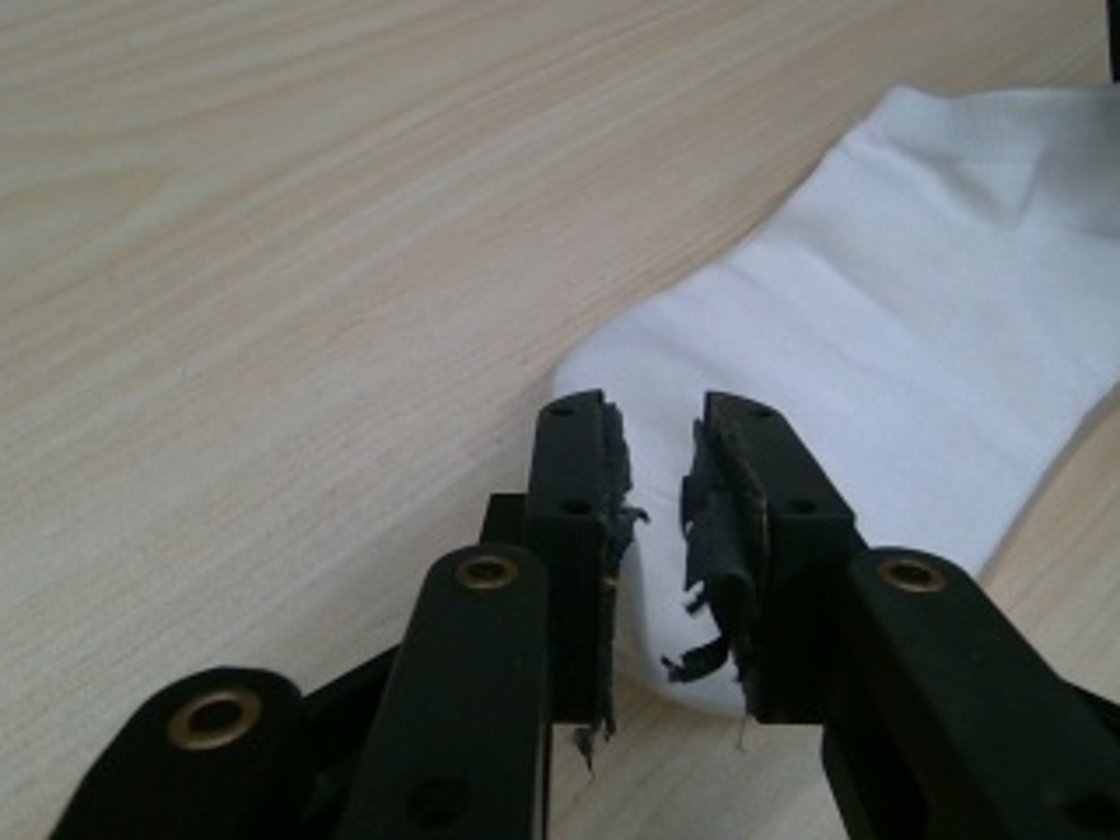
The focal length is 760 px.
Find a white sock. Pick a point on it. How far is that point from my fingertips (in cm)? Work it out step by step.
Where the fingertips would meet: at (653, 470), depth ≈ 11.4 cm
White sock: at (950, 292), depth ≈ 18.0 cm
Forward = object depth - fingertip depth = 18.0 - 11.4 = 6.6 cm
Right of the fingertips ≈ 7.6 cm
Down from the fingertips ≈ -3.8 cm
Straight-line distance = sqrt(forward^2 + right^2 + down^2) = sqrt(6.6^2 + 7.6^2 + (-3.8)^2) = 10.8 cm
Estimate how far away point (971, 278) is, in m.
0.183
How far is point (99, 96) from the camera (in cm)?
17.7
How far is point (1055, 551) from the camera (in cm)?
15.5
